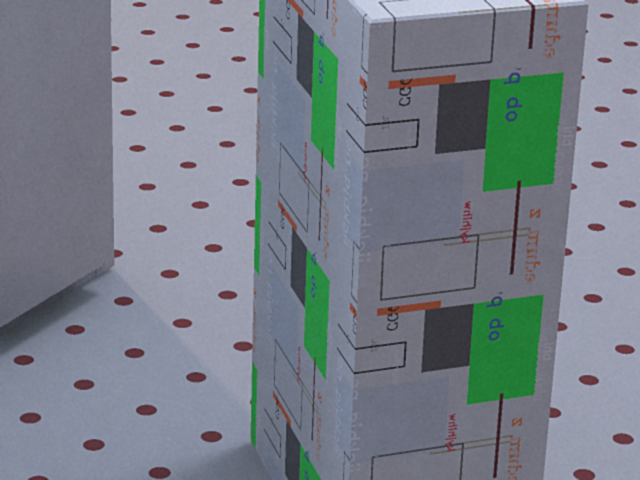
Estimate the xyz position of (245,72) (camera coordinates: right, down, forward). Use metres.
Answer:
(-0.035, -0.078, 0.978)

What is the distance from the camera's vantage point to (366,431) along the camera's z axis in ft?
1.92

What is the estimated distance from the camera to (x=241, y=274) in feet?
2.61

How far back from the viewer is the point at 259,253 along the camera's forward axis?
25.72 inches

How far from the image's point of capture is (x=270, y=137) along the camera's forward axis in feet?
2.06

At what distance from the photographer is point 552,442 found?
0.70m

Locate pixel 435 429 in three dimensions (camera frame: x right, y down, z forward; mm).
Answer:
(33, 54, 591)

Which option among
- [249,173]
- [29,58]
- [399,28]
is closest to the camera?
[399,28]

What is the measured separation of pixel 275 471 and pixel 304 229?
0.10 m

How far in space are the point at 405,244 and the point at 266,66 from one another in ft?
0.29

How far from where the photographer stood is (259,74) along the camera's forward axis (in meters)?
0.63

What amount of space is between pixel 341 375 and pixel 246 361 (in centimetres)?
15.6

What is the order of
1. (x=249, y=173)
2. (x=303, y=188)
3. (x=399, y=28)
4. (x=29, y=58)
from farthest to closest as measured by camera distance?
(x=249, y=173), (x=29, y=58), (x=303, y=188), (x=399, y=28)

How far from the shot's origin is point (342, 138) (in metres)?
0.56

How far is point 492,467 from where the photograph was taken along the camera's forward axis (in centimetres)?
60.4

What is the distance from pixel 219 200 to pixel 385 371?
0.946 ft

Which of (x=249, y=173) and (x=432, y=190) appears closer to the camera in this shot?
(x=432, y=190)

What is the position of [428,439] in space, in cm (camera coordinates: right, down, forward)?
(3.1, 5.6, 59.2)

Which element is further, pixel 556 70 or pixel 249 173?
pixel 249 173

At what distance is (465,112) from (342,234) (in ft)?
0.16

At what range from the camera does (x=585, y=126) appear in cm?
93.4

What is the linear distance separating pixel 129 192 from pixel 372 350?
0.999ft
